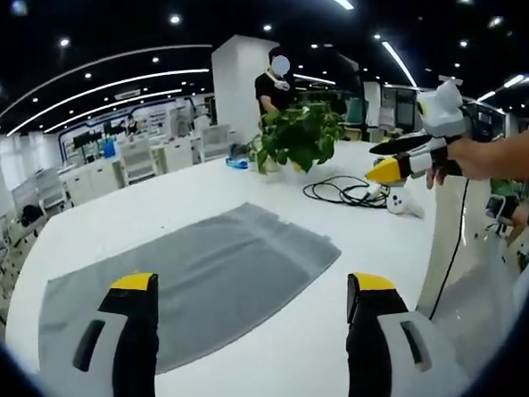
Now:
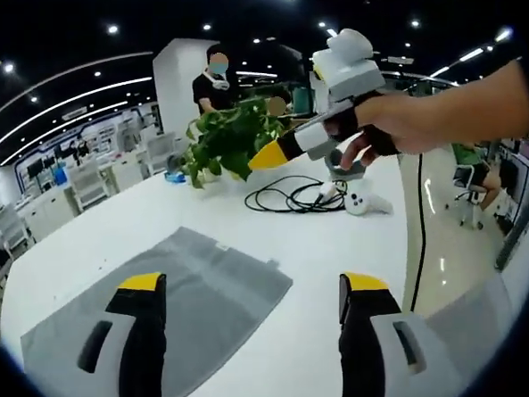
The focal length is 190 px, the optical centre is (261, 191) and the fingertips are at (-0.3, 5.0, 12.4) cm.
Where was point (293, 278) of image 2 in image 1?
[342, 250]
